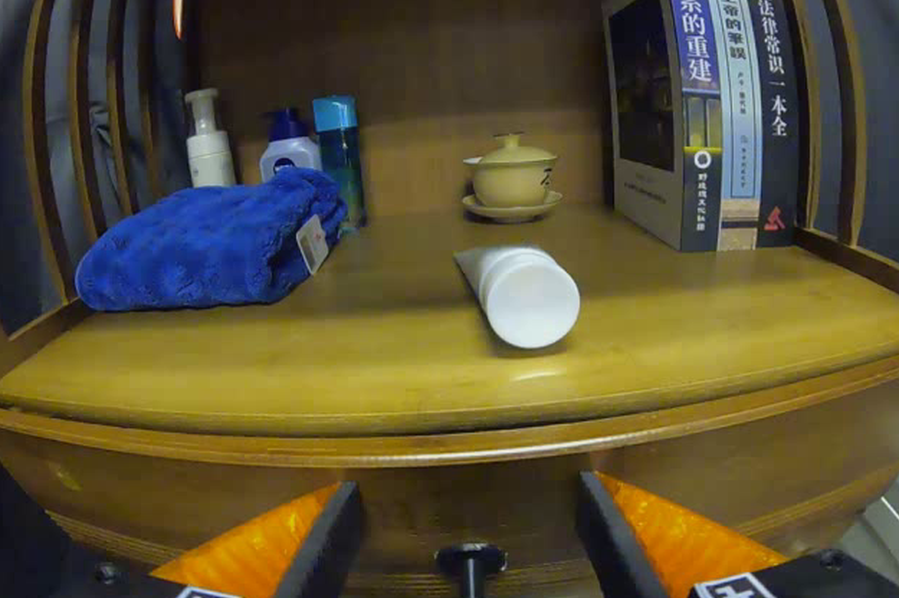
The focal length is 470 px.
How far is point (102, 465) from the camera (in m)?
0.139
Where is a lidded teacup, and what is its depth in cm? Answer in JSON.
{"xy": [514, 176], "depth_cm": 38.5}
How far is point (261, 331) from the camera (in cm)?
22.2
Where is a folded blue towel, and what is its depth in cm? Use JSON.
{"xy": [207, 259], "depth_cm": 24.6}
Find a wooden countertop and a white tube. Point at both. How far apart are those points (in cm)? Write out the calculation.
Wooden countertop: pixel (394, 358), depth ≈ 18.8 cm
White tube: pixel (521, 293), depth ≈ 18.0 cm
Offset in the image plane ≈ 5.8 cm
Depth offset = 18.8 - 18.0 = 0.8 cm
Distance = √(offset in the image plane² + depth offset²) = √(5.8² + 0.8²) = 5.9 cm
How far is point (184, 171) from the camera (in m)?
0.411
